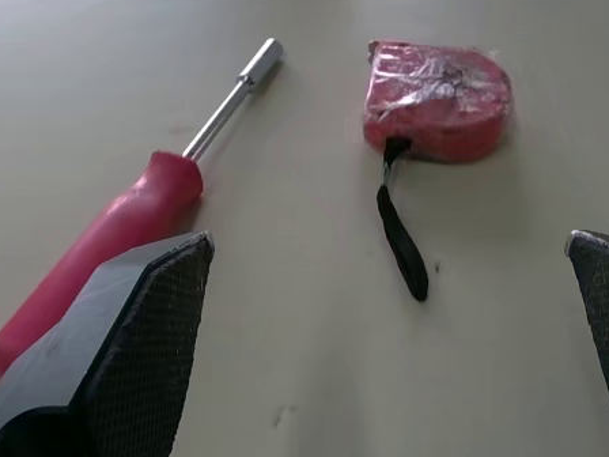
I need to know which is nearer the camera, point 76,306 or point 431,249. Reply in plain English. Depth-wise, of point 76,306 and point 431,249, the nearer is point 76,306.
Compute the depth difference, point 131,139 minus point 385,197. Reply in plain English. The difference in camera distance, point 131,139 minus point 385,197, is 32 mm.
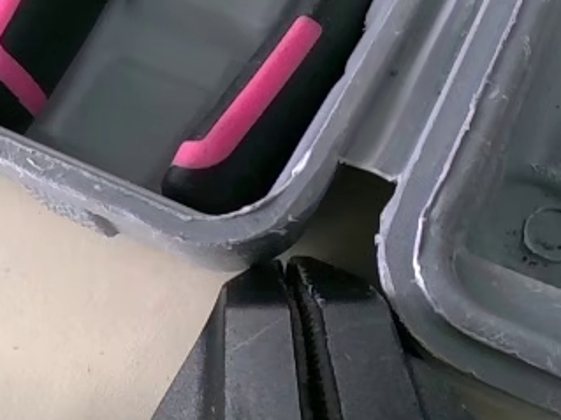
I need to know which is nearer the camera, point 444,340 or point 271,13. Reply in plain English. Depth-wise, of point 444,340 and point 271,13, the nearer is point 444,340.
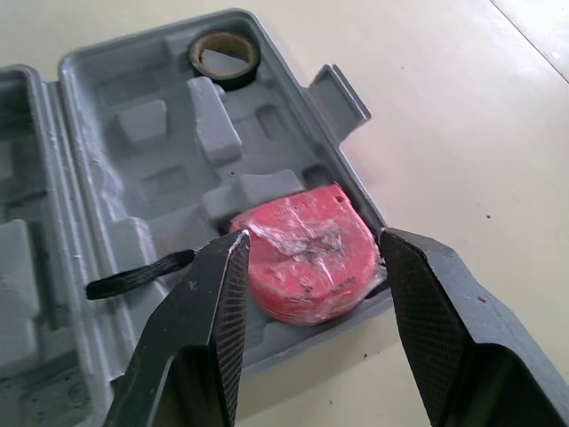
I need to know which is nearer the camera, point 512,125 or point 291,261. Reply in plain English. Depth-wise, of point 512,125 and point 291,261, the nearer is point 291,261.
